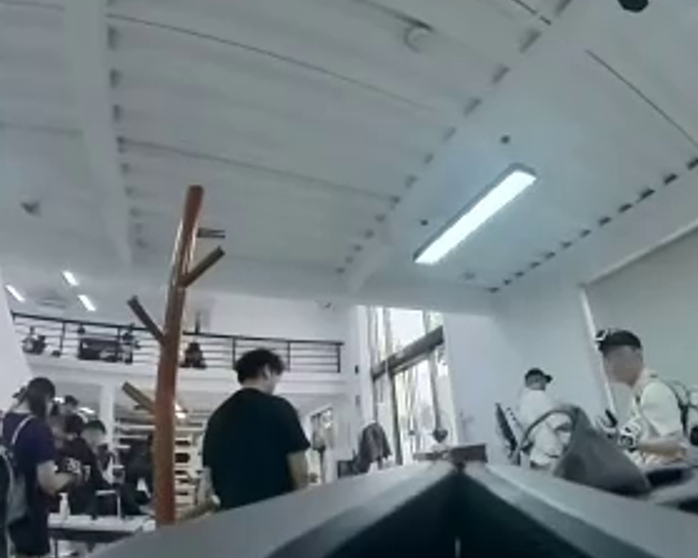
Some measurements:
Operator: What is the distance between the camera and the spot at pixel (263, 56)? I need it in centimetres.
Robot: 168.1 cm
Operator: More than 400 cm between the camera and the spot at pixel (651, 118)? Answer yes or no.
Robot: no
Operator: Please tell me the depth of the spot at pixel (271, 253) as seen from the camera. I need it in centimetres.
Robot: 342.8 cm
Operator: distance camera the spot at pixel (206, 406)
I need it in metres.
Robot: 6.406 m
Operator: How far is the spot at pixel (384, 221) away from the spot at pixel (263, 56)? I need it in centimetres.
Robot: 157.4 cm
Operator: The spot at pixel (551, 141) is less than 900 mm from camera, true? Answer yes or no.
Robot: no
